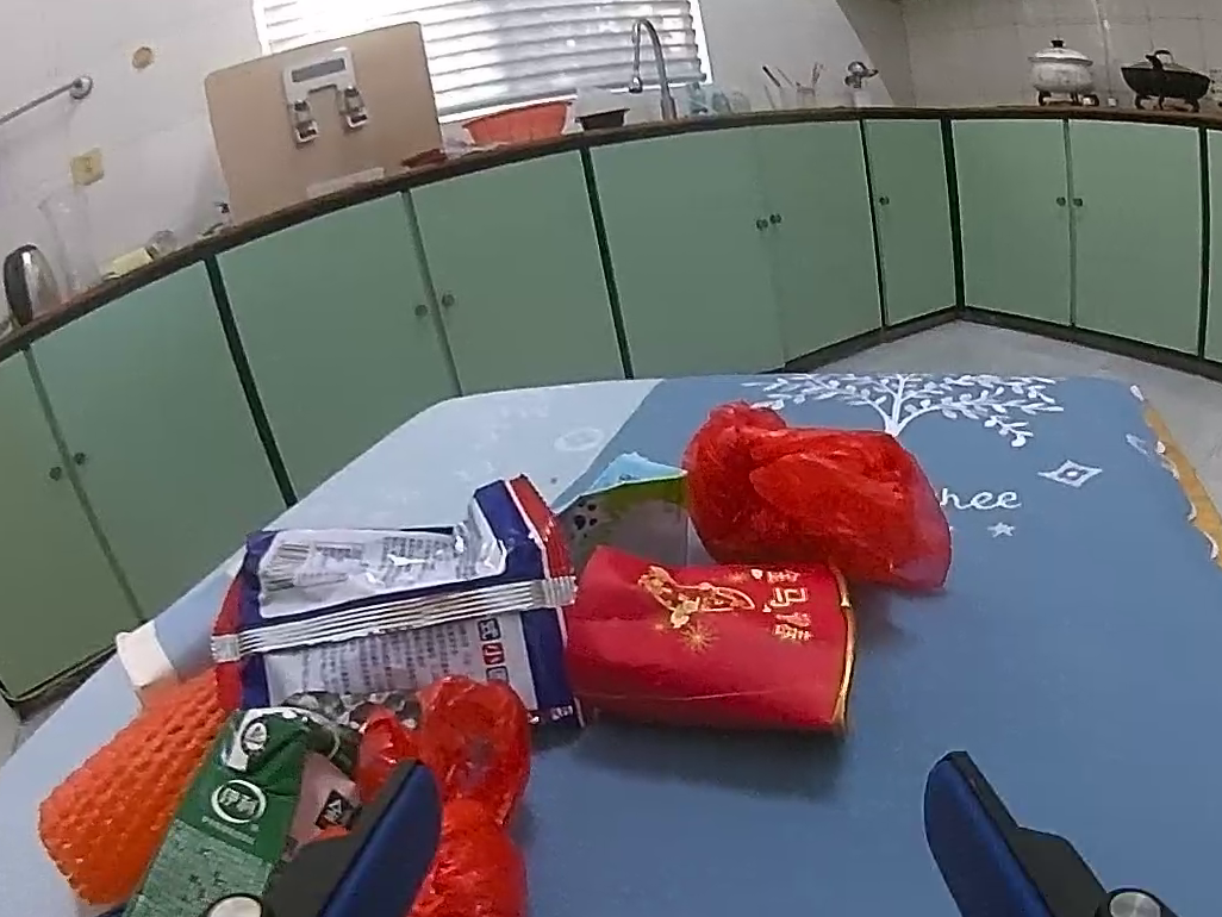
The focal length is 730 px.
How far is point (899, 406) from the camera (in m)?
0.42
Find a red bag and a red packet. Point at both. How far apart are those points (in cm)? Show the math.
Red bag: pixel (772, 488), depth: about 24.7 cm
Red packet: pixel (666, 644), depth: about 20.2 cm
Difference across the image: about 5.9 cm
Depth difference = 24.7 - 20.2 = 4.5 cm
Distance = sqrt(difference across the image^2 + depth difference^2) = sqrt(5.9^2 + 4.5^2) = 7.4 cm
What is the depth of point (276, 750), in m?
0.18
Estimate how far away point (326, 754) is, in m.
0.18
